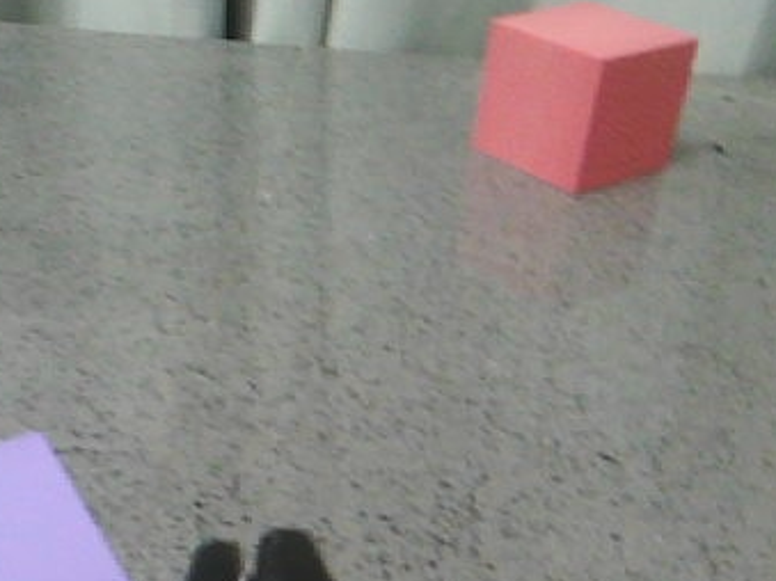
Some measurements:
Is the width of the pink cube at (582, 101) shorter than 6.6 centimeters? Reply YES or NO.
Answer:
NO
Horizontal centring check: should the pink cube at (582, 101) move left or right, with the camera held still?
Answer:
left
